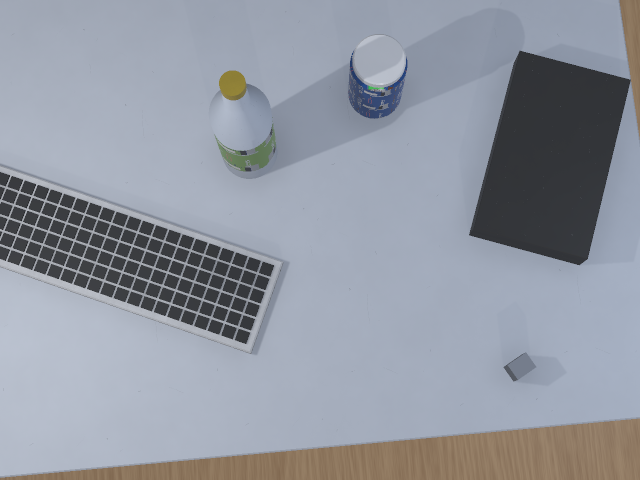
Nearer to camera: the spot at pixel (101, 470), or the jar at (377, 76)?
Looks like the jar at (377, 76).
How far does the bottle at (243, 127) sit from the box at (550, 158) (metres)?
approx 0.43 metres
Depth reading at the keyboard at (134, 261) (metres)?
The camera is 1.55 metres from the keyboard at (134, 261).
Which of these two is further from the camera: the bottle at (243, 127), the spot at pixel (260, 85)?
The spot at pixel (260, 85) is the farther one.
I want to know how far the box at (550, 158) is from the camera. Report lengths in metres.
It's about 1.53 metres away.
